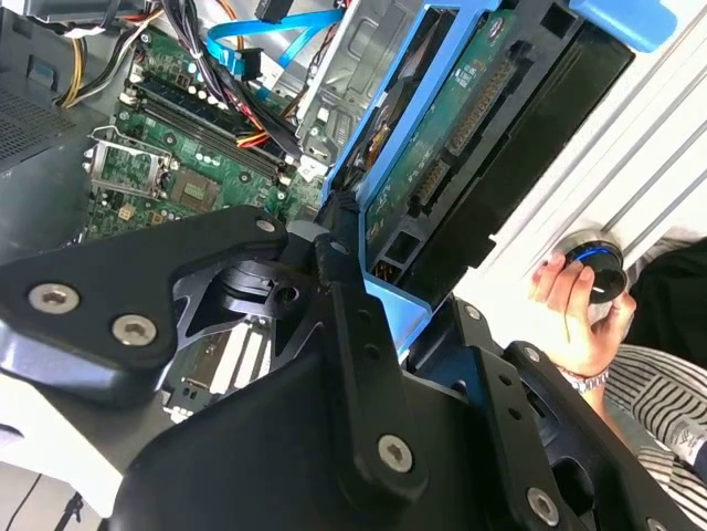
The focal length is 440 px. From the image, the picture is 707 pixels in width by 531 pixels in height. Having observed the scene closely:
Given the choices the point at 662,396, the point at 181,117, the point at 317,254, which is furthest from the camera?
the point at 662,396

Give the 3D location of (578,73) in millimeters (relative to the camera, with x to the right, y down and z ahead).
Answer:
(53, -44, 101)

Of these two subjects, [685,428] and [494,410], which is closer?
[494,410]

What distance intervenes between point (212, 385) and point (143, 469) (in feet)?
1.336

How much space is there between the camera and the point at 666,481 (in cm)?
65.0

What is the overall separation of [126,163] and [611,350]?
543 millimetres

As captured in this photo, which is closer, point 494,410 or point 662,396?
point 494,410

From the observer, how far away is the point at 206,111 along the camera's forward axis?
38.0cm

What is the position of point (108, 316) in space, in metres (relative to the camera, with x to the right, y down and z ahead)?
(-0.036, 0.008, 0.065)

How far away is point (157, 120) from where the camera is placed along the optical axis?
38.8cm

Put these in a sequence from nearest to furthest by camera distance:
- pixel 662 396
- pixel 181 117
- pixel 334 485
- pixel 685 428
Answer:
1. pixel 334 485
2. pixel 181 117
3. pixel 685 428
4. pixel 662 396

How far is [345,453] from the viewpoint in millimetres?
62

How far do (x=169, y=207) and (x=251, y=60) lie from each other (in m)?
0.267

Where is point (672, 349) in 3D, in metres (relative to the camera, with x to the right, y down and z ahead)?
(0.524, 0.139, 0.707)

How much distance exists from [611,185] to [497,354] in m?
0.403

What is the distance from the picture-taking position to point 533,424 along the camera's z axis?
3.26 inches

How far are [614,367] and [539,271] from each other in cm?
44.9

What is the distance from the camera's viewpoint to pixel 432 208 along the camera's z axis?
12.1cm

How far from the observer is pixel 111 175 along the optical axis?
1.385ft

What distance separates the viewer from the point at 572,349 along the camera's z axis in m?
0.462

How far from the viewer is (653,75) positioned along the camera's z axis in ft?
1.255

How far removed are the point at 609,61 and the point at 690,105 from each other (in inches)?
15.74

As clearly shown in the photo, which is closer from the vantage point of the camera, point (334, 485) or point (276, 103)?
point (334, 485)
